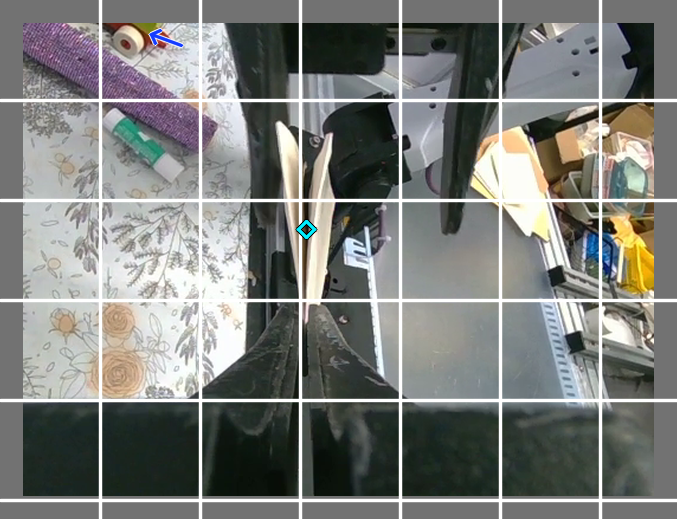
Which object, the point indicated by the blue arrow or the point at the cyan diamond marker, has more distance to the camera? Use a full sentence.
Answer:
When the point indicated by the blue arrow and the point at the cyan diamond marker are compared by camera distance, the farther is the point indicated by the blue arrow.
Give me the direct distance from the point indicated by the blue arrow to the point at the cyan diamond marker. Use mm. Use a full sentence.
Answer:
The 3D distance between the point indicated by the blue arrow and the point at the cyan diamond marker comes to 452 mm.
